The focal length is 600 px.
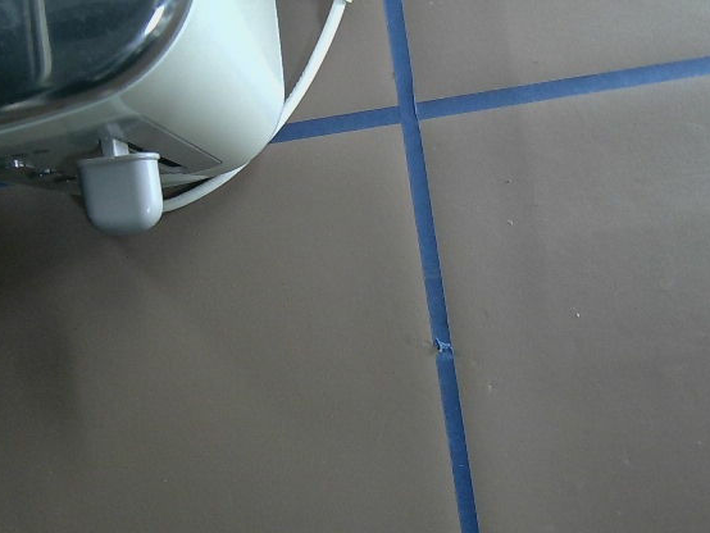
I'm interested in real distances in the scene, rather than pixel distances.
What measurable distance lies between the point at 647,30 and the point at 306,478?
31.6 cm

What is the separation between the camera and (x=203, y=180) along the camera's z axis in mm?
334

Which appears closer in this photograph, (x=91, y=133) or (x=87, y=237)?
(x=91, y=133)

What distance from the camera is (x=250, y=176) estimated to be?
0.339 meters

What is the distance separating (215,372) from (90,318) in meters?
0.079

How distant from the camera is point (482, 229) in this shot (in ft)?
1.101

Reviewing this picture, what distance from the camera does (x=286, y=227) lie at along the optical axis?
339 millimetres

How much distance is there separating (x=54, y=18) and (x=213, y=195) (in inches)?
7.24

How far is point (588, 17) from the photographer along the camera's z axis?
33.0 cm

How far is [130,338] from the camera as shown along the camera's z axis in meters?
0.344

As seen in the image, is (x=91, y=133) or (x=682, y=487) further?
(x=682, y=487)

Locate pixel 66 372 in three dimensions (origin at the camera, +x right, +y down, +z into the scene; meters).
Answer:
(-0.168, 0.061, 0.346)

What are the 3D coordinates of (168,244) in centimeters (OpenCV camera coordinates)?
(-10.7, -1.3, 34.2)

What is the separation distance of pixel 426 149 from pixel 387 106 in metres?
0.032

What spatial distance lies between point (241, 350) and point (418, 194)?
0.135 meters

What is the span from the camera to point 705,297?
0.331m

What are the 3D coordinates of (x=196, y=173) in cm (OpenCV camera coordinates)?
(-8.0, -4.7, 30.0)

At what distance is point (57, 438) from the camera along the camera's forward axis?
347mm

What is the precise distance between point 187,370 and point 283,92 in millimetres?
168

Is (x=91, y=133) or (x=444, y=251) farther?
(x=444, y=251)

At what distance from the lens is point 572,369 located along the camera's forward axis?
0.335 meters
